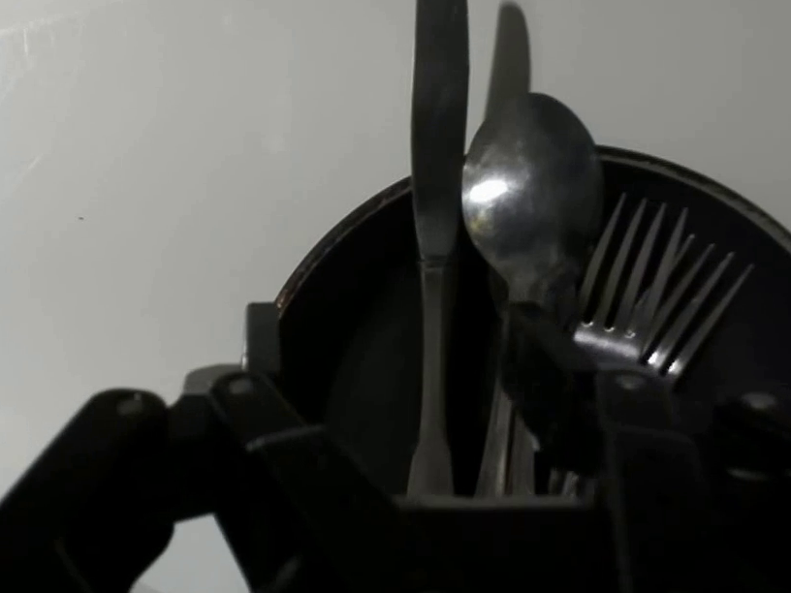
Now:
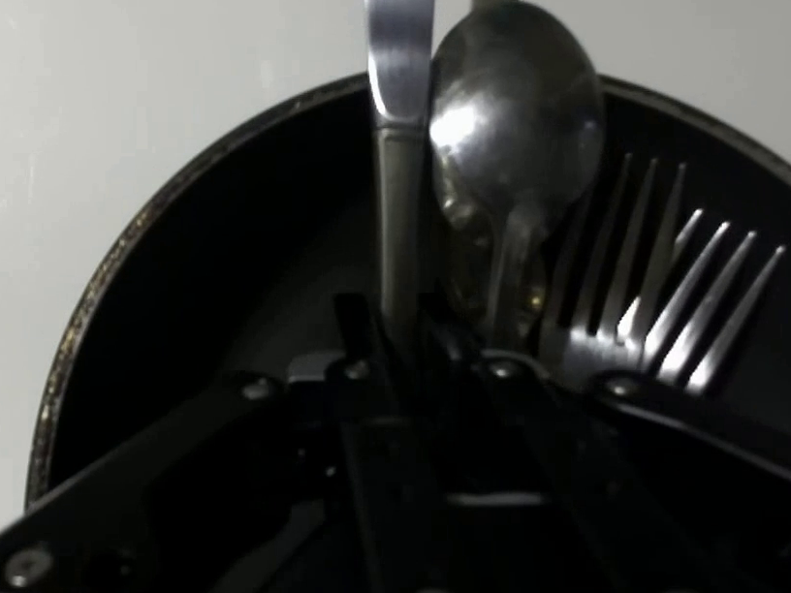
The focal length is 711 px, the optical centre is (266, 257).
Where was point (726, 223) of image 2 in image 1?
[712, 245]
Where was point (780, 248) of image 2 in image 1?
[751, 265]
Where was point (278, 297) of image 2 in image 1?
[372, 321]
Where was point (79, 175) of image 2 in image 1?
[207, 235]
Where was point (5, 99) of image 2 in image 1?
[138, 177]
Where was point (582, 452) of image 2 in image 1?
on the gripper
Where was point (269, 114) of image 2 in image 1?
[363, 207]
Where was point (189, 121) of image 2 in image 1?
[286, 182]
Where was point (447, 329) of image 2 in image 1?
on the gripper
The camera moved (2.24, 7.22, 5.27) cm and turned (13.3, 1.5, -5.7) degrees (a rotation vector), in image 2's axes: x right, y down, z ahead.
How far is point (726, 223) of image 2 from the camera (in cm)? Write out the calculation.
Match in image 1: (712, 245)
Lens distortion: small
Without the rotation = (712, 245) rotated by (-13.3, -1.5, 5.7) degrees = (690, 456)
Disparity in y = 456 - 223 = 233 px
Pixels from centre = 456 - 257 = 199 px
Depth = (focal length * move down - pixels from centre * move ahead) / disparity = (711 * 7.22 - 199 * 5.27) / 233 = (5133.42 - 1048.73) / 233 = 4084.69 / 233 = 17.5 cm
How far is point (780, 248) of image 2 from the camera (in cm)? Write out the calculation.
Match in image 1: (751, 265)
Lens distortion: small
Without the rotation = (751, 265) rotated by (-13.3, -1.5, 5.7) degrees = (730, 481)
Disparity in y = 481 - 248 = 233 px
Pixels from centre = 481 - 257 = 224 px
Depth = (focal length * move down - pixels from centre * move ahead) / disparity = (711 * 7.22 - 224 * 5.27) / 233 = (5133.42 - 1180.48) / 233 = 3952.94 / 233 = 17.0 cm
